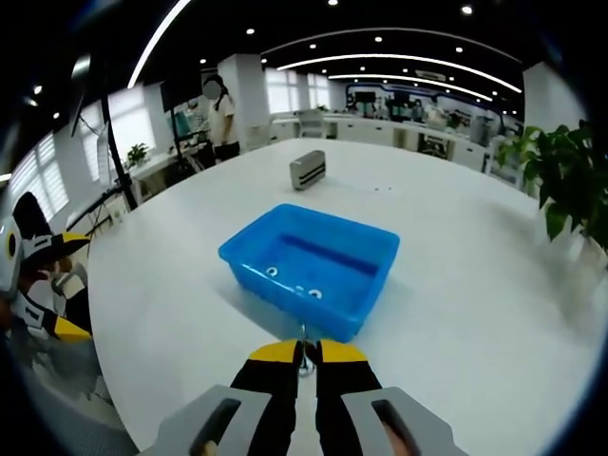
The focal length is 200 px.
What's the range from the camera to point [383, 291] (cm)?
It's about 21.3 cm away.
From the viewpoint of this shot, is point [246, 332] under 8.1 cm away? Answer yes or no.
no
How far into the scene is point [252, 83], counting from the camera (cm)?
Looks like 312.1 cm.
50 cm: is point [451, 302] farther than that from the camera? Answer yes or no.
no
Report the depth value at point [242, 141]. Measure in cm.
Roughly 364.0 cm from the viewpoint.
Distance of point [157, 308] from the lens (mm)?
Depth: 204 mm.
